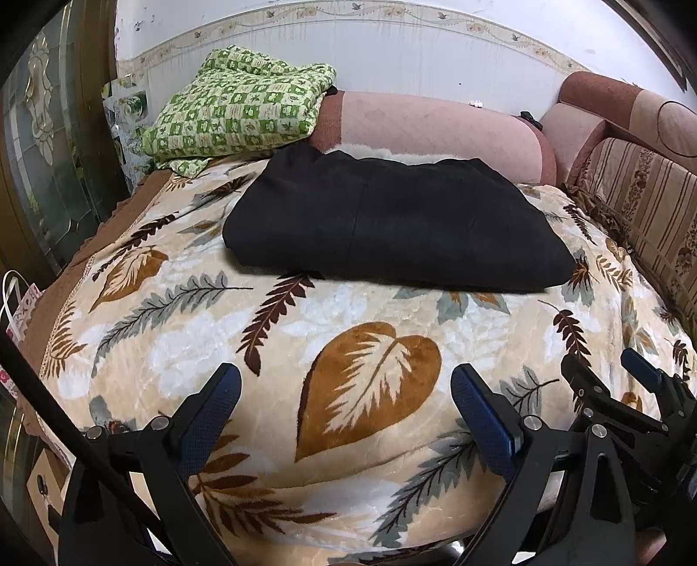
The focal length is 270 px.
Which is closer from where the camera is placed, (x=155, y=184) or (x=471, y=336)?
(x=471, y=336)

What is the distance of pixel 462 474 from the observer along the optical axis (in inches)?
6.43

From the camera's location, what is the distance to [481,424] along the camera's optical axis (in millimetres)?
80

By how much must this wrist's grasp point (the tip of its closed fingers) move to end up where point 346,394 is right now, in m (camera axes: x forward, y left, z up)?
(0.087, 0.000, -0.054)

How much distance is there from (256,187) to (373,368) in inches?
11.47

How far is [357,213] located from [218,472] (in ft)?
0.942

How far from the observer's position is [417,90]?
729 millimetres

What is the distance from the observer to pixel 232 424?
0.191m

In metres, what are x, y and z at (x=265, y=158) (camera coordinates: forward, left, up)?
(0.634, 0.219, 0.355)

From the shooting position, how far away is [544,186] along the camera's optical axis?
62.7cm

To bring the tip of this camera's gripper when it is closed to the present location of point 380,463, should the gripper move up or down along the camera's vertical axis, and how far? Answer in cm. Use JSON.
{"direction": "down", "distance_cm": 9.8}

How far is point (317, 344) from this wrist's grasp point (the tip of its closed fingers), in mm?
128

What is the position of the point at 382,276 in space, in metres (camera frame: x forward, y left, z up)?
(0.315, -0.042, 0.016)

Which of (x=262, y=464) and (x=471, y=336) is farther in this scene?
(x=471, y=336)

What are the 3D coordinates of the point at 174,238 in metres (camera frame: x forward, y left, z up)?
(0.378, 0.292, 0.087)

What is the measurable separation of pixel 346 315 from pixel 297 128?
0.477m

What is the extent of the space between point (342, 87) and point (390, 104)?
267mm

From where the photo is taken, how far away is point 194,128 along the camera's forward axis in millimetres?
515

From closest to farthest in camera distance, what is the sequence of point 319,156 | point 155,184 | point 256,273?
1. point 256,273
2. point 319,156
3. point 155,184

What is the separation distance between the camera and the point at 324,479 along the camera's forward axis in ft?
0.546

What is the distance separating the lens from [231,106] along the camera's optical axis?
495 mm

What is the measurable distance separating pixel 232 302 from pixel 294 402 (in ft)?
0.468

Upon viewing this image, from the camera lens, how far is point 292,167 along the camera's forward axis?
1.200ft

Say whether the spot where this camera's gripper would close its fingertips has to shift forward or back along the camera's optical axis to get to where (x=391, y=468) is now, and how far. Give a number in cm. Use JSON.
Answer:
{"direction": "forward", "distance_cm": 3.9}

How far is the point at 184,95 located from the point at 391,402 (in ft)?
3.000

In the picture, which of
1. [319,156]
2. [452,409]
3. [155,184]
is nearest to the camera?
[452,409]

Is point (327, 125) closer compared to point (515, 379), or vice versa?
point (515, 379)
